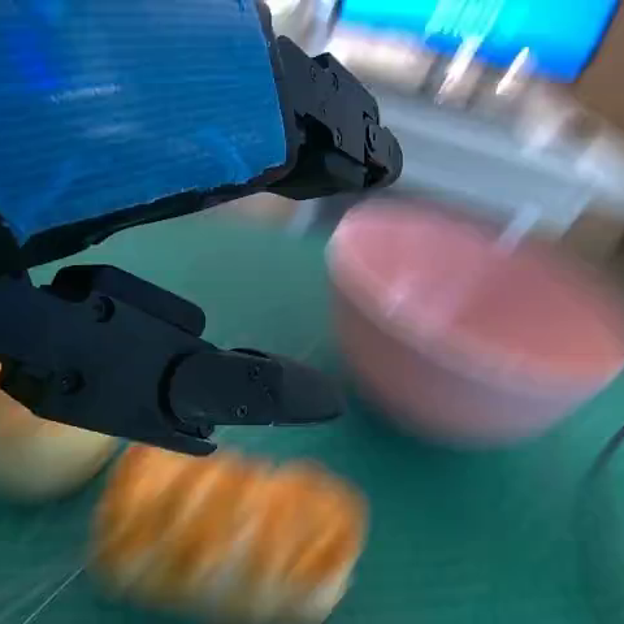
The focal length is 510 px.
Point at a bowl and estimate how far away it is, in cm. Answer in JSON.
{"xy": [476, 332], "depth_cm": 40.2}
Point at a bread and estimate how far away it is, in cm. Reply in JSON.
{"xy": [229, 533], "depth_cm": 19.0}
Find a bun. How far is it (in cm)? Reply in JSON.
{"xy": [8, 436], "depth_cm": 21.2}
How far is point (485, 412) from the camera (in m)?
0.27
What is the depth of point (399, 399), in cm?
29.2
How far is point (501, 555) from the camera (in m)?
0.28
